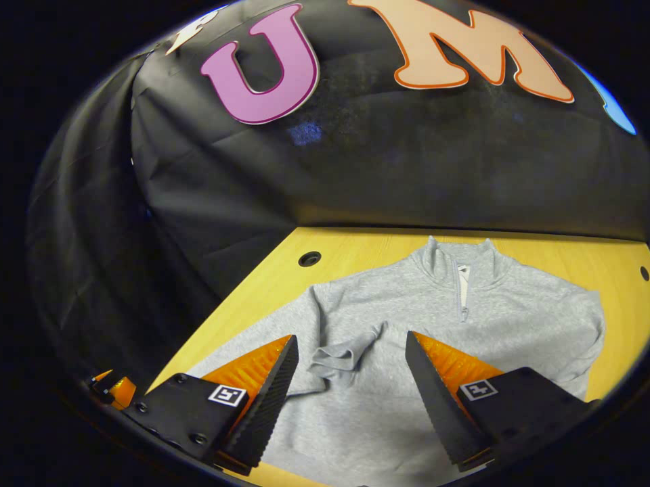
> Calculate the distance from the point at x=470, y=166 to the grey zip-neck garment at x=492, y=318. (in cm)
approx. 28.6 cm
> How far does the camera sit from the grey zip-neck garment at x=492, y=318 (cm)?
approx. 21.5 cm
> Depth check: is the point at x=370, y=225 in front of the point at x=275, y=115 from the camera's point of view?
no
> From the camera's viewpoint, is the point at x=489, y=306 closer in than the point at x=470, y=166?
yes
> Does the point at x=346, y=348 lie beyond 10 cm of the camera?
yes
